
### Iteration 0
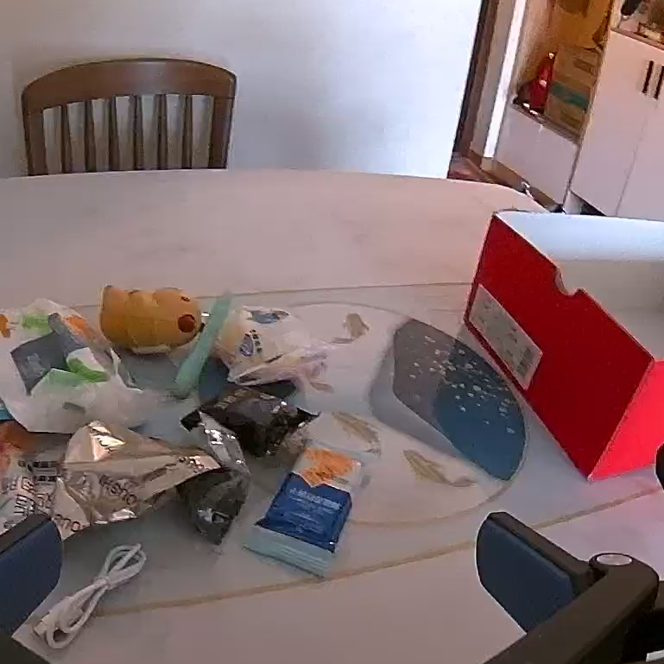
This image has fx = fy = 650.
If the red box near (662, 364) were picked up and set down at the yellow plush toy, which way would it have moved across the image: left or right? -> Left

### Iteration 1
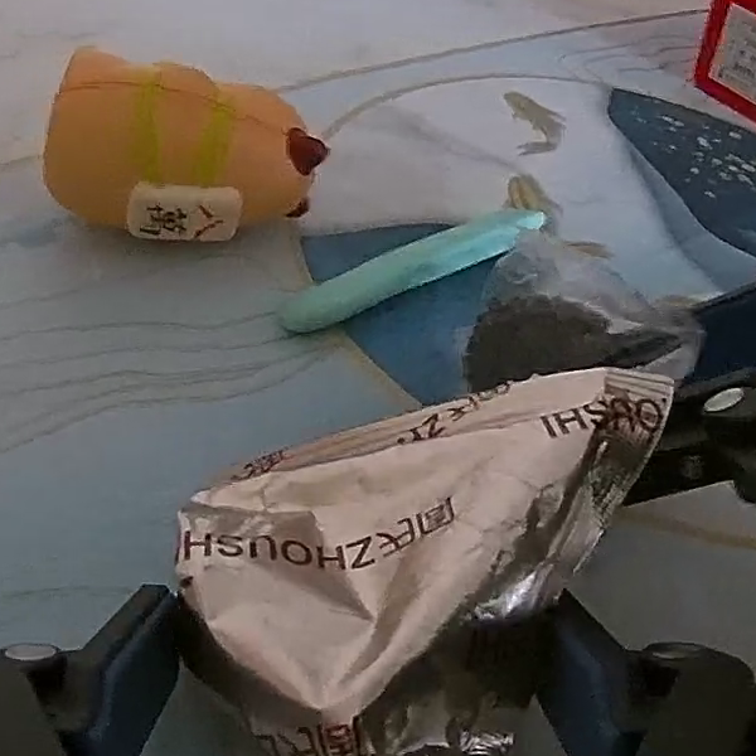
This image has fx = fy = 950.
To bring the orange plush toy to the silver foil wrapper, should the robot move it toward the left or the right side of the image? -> Right
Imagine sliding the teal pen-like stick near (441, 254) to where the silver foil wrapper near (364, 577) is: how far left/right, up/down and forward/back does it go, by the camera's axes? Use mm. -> 23 mm left / 62 mm down / 135 mm back
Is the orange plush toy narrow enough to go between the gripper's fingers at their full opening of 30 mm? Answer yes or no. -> No
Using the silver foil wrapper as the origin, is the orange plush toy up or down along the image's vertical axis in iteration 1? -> Up
